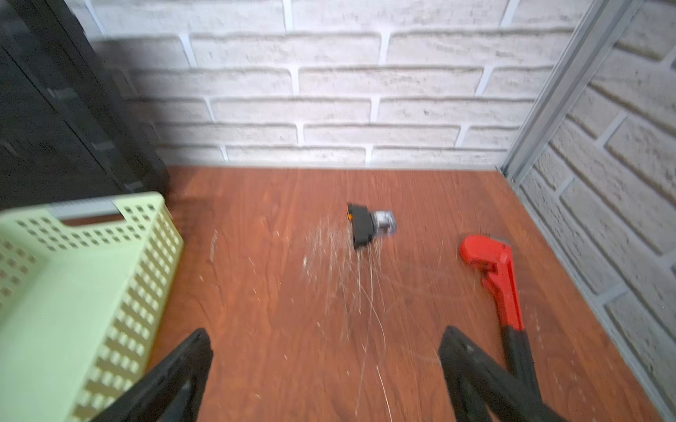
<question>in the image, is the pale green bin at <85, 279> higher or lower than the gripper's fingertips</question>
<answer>The pale green bin at <85, 279> is higher in the image.</answer>
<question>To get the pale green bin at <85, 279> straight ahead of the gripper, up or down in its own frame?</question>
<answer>Move down.</answer>
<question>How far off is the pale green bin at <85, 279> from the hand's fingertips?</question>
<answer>Distance is 38.8 cm.</answer>
